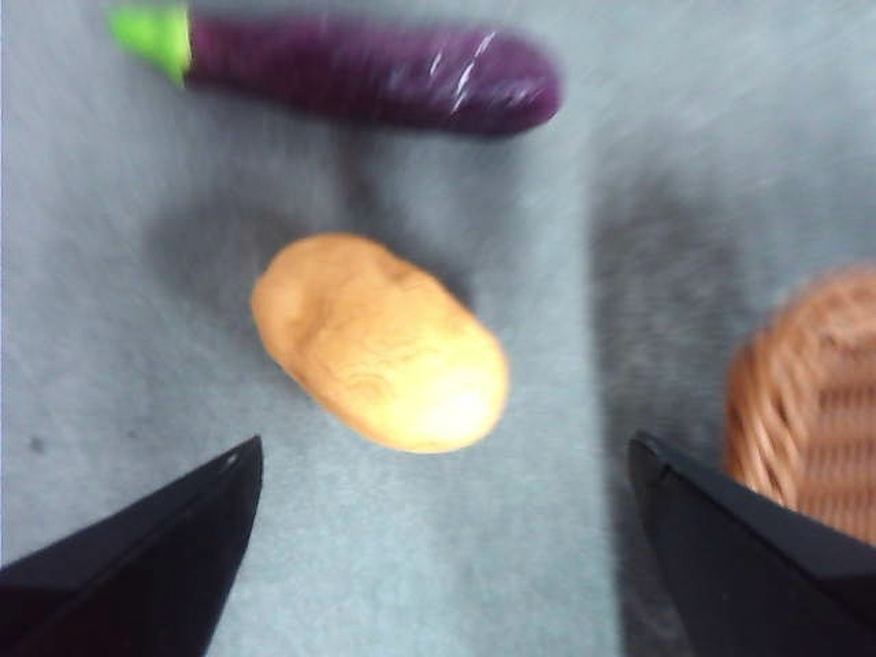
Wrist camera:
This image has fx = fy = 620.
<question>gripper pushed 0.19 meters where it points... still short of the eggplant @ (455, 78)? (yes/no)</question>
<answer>No</answer>
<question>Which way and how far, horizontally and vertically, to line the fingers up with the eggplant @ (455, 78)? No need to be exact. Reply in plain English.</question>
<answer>In the wrist camera view, aligning the jaws with the eggplant @ (455, 78) takes a move of 0.00 meters to the right and 0.08 meters up.</answer>
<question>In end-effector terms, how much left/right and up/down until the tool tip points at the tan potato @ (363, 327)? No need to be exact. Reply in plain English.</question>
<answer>The gripper is lined up with the tan potato @ (363, 327) once it moves 0.03 meters to the left and 0.00 meters up.</answer>
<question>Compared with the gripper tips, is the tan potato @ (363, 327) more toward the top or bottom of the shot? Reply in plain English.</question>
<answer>The tan potato @ (363, 327) is nearer the top of the shot than the gripper tips.</answer>
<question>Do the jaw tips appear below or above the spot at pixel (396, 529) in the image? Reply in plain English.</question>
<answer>In the image, the jaw tips are above the spot at pixel (396, 529).</answer>
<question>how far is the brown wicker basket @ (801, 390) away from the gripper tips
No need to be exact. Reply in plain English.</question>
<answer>The gap from the gripper tips to the brown wicker basket @ (801, 390) is around 0.15 meters.</answer>
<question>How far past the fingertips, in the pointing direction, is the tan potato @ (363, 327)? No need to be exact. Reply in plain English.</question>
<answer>Along where the gripper points, the separation between its tips and the tan potato @ (363, 327) is 0.08 meters.</answer>
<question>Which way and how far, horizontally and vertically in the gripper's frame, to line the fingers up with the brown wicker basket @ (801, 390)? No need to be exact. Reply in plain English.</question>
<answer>To line the gripper up with the brown wicker basket @ (801, 390) in its own frame, it should move 0.13 meters to the right and 0.03 meters down.</answer>
